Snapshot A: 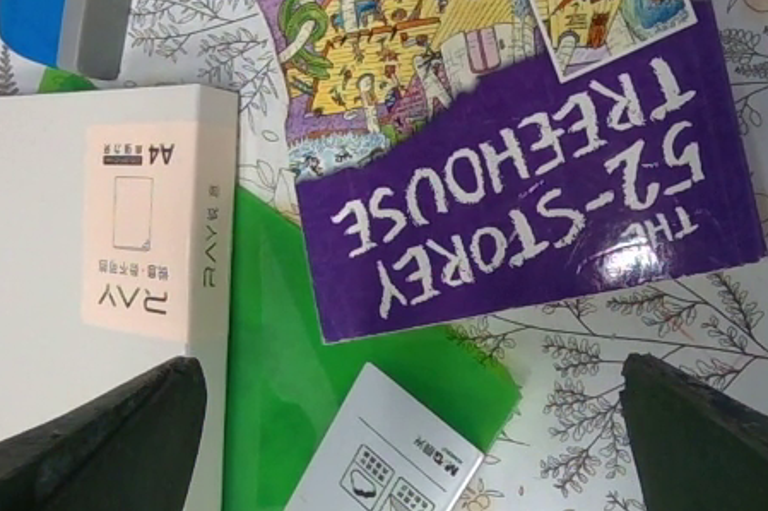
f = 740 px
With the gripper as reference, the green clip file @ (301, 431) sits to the left.
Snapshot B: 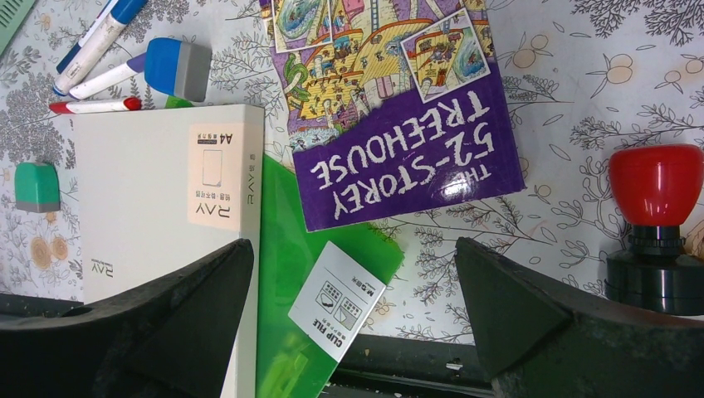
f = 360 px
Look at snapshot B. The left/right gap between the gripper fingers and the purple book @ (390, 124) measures 2.1 centimetres right.
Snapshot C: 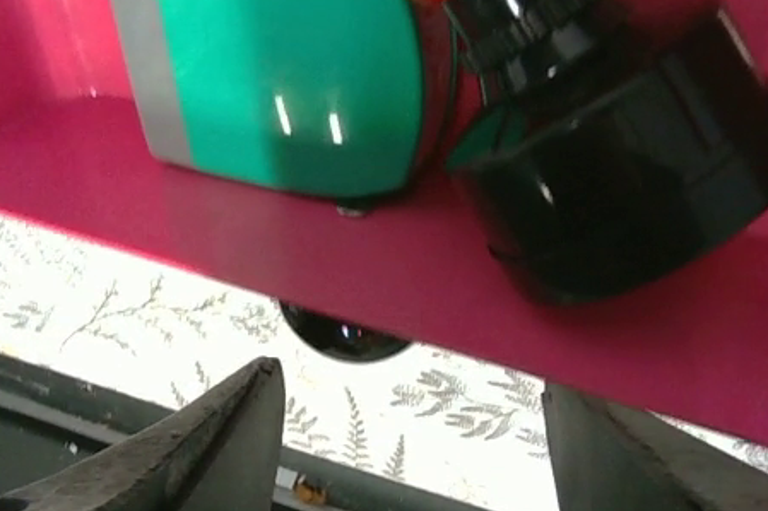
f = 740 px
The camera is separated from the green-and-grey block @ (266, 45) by 10.7 centimetres.
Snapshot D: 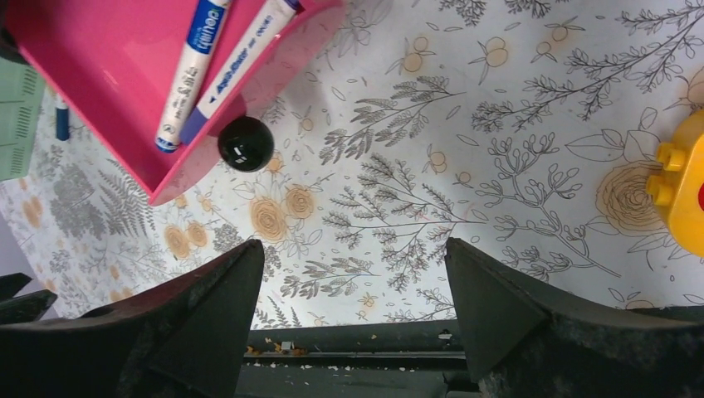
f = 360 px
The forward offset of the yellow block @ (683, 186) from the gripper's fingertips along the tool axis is 1.8 centimetres.
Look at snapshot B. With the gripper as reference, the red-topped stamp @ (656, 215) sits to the right.
